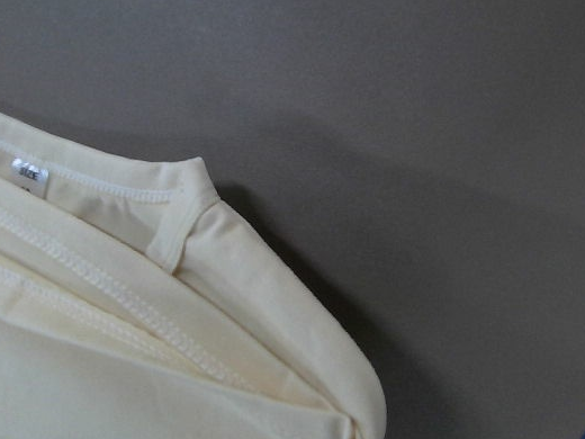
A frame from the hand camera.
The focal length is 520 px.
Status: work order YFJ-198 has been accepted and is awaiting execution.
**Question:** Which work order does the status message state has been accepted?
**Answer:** YFJ-198

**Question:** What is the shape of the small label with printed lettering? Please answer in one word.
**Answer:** Rectangular

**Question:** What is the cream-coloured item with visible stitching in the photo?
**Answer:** A folded garment

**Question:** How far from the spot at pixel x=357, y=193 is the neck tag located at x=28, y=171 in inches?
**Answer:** 5.6in or so.

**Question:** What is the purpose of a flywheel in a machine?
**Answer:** A flywheel stores rotational energy and helps to keep the machine's speed steady.

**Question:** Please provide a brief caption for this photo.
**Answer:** Pale fabric on a dark grey surface

